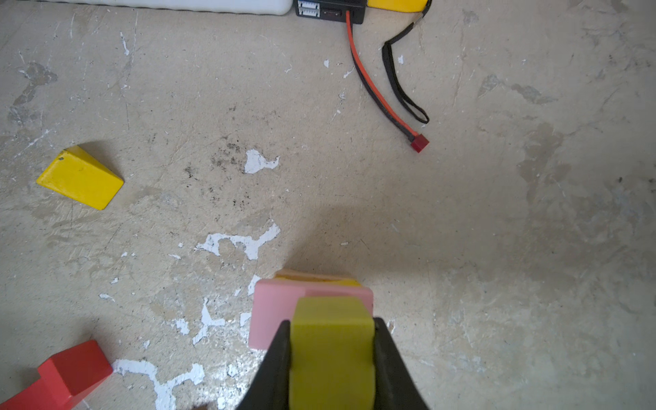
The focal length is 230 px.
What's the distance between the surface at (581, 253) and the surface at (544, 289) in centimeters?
around 4.5 centimeters
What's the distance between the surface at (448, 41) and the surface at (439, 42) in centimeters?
around 0.8 centimeters
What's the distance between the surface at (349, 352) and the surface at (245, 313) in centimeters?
around 13.1 centimeters
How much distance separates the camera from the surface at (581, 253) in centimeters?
around 19.4 centimeters
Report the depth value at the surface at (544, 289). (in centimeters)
around 18.9 centimeters
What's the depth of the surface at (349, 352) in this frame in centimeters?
around 8.0 centimeters
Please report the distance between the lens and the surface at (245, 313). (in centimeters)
around 18.4 centimeters
